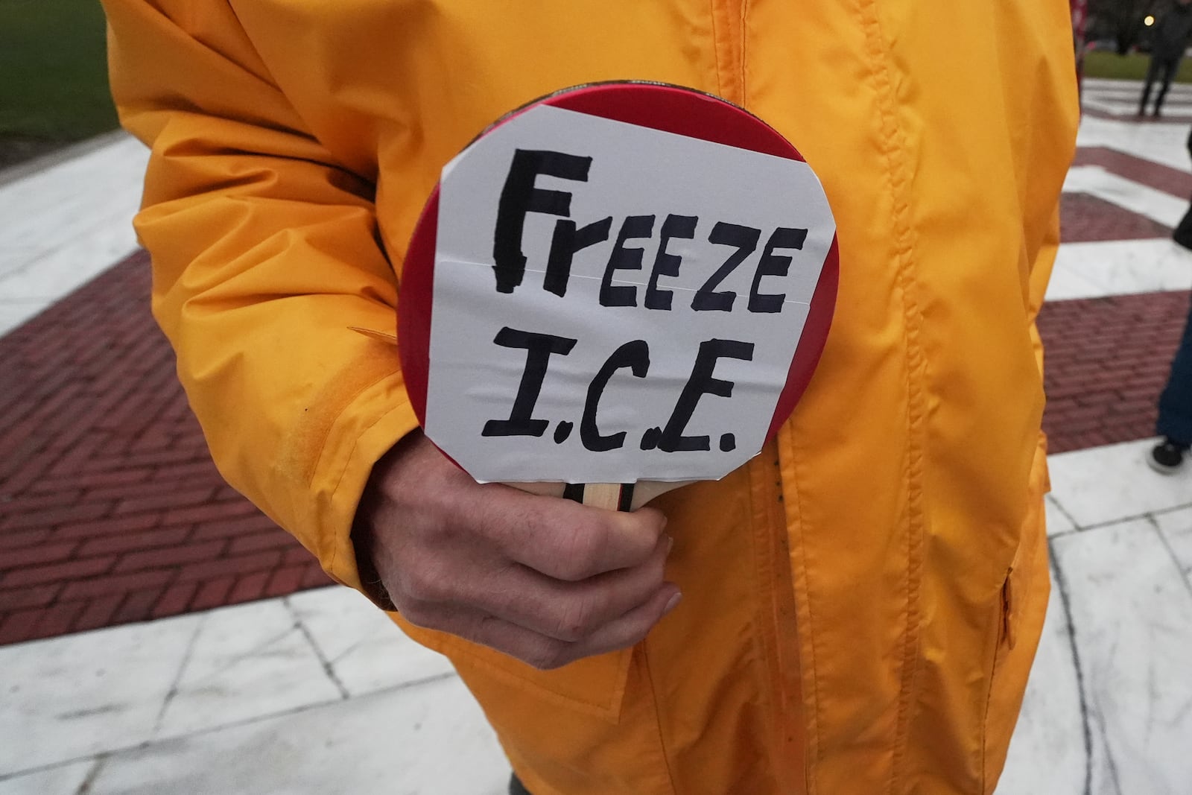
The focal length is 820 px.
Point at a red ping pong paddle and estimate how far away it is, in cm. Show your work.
Pixel: (617, 293)
Endpoints: (420, 419), (810, 168)
Apparent size = √((810 − 420)² + (419 − 168)²) = 464 px
True size ≈ 15.5 cm
Depth = focal length × true size ÷ apparent size = 820 × 15.5 ÷ 464 = 27.4 cm
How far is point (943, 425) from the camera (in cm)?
33.2
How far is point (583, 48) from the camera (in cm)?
29.2
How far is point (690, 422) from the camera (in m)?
0.307
